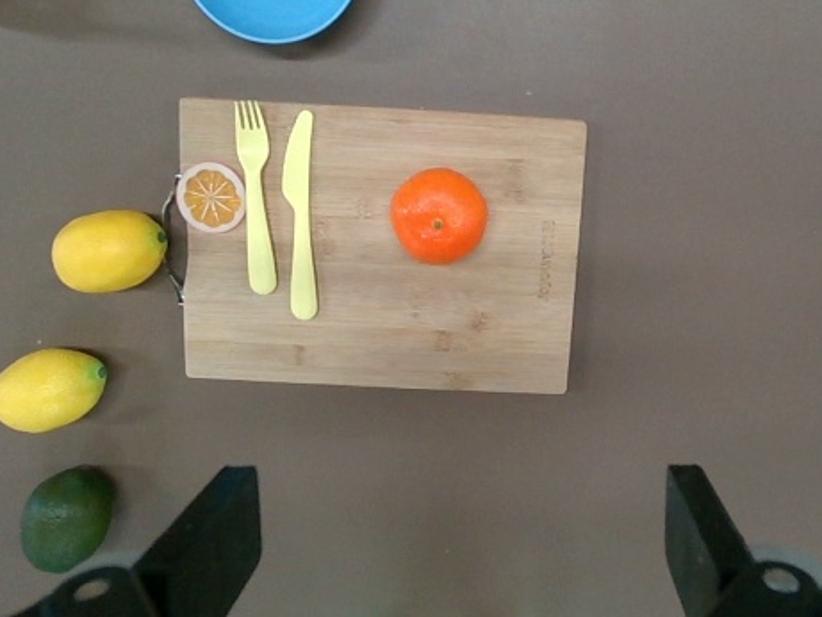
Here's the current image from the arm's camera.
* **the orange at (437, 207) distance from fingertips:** 36cm.
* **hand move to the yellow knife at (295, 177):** 16cm left; 6cm up; 40cm forward.
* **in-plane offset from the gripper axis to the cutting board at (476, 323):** 2cm left; 6cm down.
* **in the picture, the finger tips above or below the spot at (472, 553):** Above.
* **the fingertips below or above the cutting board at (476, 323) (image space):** Below.
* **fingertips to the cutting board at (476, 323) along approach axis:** 43cm.
